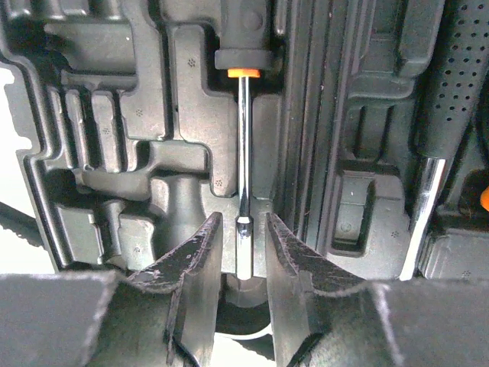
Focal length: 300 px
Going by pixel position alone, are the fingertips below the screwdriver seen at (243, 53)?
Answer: Yes
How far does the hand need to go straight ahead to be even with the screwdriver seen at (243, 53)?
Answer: Around 3.6 centimetres
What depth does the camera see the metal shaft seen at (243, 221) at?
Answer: Around 15.1 centimetres
